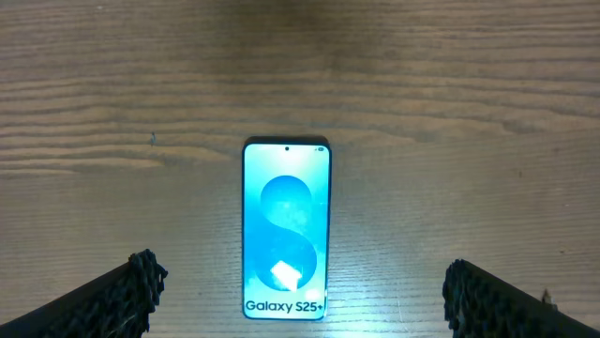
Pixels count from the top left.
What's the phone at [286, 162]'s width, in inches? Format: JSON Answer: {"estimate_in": 2.9}
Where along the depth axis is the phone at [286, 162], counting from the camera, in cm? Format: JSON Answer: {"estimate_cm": 25.5}
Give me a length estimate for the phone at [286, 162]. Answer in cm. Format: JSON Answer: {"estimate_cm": 16.0}
